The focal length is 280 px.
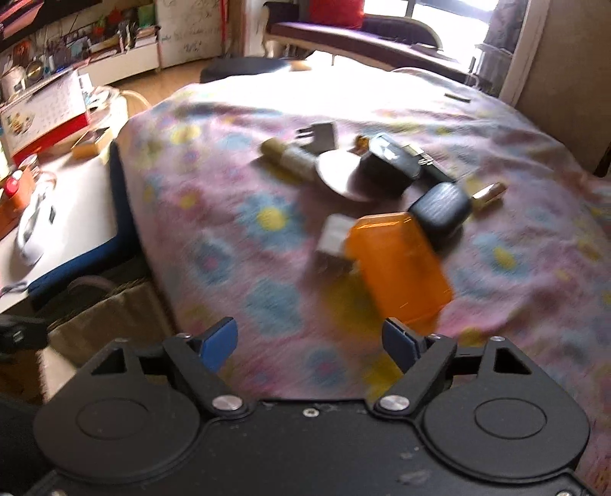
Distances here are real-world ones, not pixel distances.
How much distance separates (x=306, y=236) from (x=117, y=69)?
2.565m

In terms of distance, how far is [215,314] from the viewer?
0.705 ft

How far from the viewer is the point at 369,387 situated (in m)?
0.172

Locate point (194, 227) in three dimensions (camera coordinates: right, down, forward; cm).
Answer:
(-11.7, -2.3, 26.2)

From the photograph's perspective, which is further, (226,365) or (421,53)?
(421,53)

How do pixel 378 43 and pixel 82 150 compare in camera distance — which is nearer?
pixel 82 150

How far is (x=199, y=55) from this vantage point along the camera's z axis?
2.009 meters

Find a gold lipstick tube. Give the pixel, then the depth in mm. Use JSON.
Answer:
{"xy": [488, 192], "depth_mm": 296}

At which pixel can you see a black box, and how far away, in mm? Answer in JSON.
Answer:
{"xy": [389, 163], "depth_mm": 261}

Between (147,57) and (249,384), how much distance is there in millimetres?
2631

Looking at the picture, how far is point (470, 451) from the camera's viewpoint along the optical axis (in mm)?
37

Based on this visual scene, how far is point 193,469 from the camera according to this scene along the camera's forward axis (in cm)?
3.6

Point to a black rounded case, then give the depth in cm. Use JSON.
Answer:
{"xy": [439, 213], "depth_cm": 24.0}

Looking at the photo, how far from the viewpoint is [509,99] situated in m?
0.678

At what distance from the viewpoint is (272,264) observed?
0.229m

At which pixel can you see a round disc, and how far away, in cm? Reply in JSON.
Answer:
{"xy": [344, 175], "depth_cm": 26.4}

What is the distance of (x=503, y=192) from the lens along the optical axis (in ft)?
1.012

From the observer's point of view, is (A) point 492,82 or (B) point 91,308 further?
(A) point 492,82

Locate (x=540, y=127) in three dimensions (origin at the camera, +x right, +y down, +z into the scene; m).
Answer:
(0.727, -0.398, 0.634)

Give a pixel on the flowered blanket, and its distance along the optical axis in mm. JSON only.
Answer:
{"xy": [236, 243], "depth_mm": 243}

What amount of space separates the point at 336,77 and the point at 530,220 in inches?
22.07

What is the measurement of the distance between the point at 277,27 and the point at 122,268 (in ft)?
7.145

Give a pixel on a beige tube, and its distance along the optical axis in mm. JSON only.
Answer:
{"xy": [290, 158], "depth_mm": 289}
